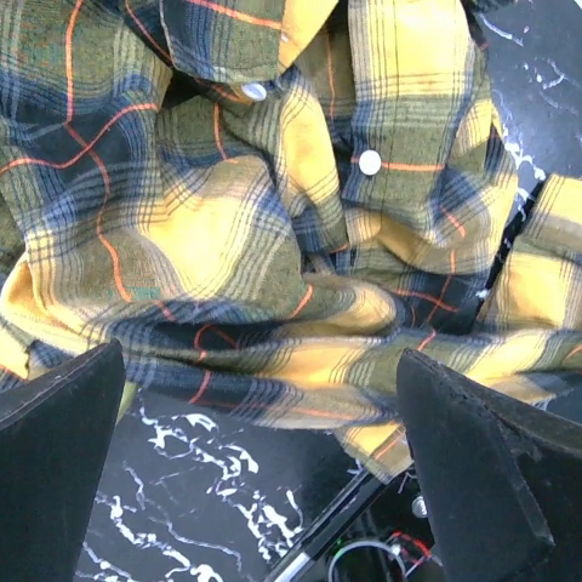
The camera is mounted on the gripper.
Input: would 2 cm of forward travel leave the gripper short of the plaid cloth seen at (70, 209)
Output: Yes.
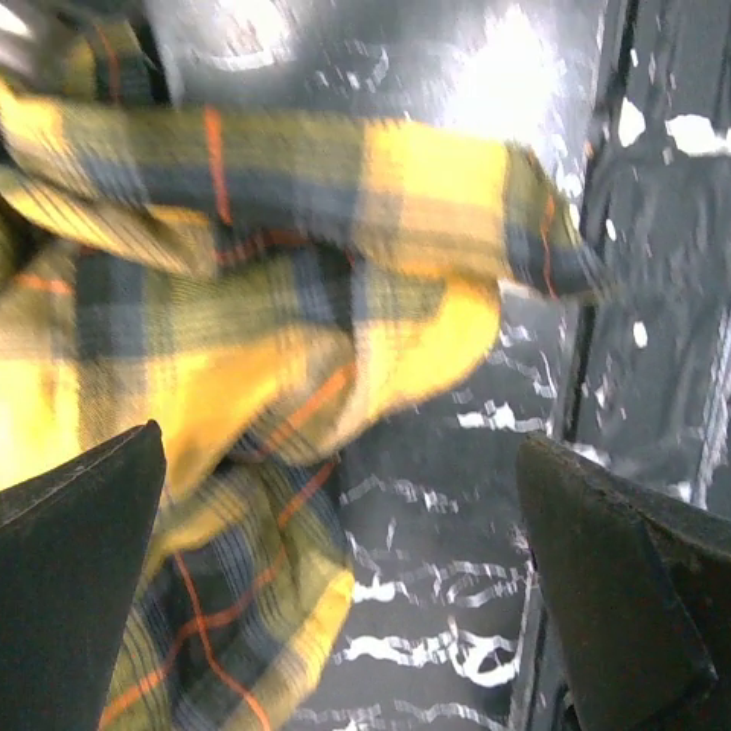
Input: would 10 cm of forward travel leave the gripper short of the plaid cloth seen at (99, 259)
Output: No.
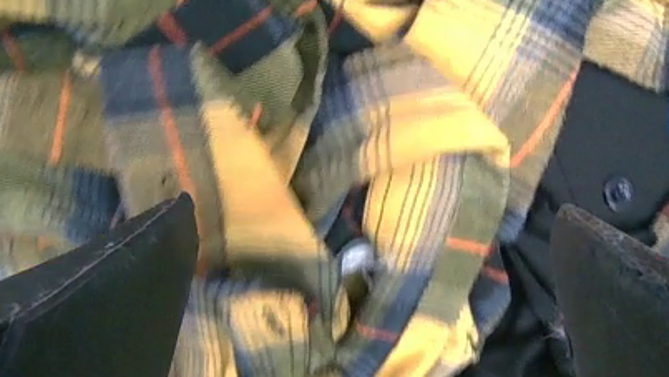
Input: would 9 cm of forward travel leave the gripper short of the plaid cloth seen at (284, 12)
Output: No.
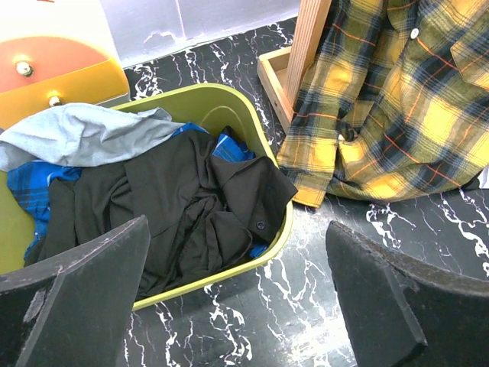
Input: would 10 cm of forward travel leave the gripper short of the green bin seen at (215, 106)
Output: Yes.
